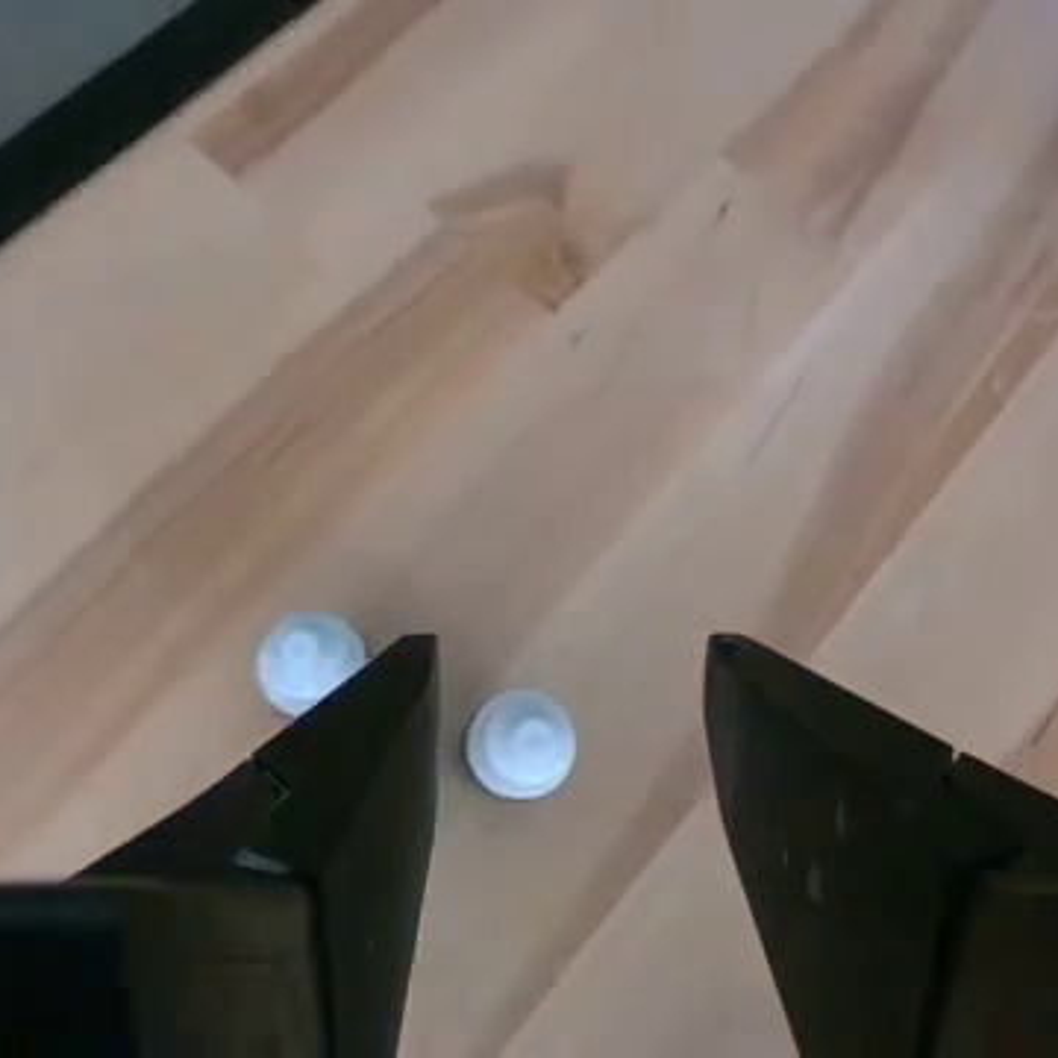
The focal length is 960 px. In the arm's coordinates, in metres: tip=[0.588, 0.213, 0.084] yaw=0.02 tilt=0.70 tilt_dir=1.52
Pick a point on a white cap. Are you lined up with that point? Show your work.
White cap: pixel (521, 736)
Where the gripper would land if lowered vertically: (551, 733)
Offset right in the picture ≈ -0.004 m
Offset up in the picture ≈ 0.000 m
Picture right, in the arm's axes = (cos(yaw), sin(yaw)) = (cos(0.02), sin(0.02)) = (1.000, 0.020)
Picture up, in the arm's axes = (-sin(yaw), cos(yaw)) = (-0.020, 1.000)
Move = offset right * picture right + offset up * picture up = -0.004 * (1.000, 0.020) + 0.000 * (-0.020, 1.000) = (-0.004, 0.000) m
Target = tip + move = (0.588, 0.213) + (-0.004, 0.000) = (0.584, 0.213) m
Distance to move = sqrt((-0.004)^2 + 0.000^2) = 0.004 m
Lined up (within 0.02 m)? 0.004 < 0.02, so yes
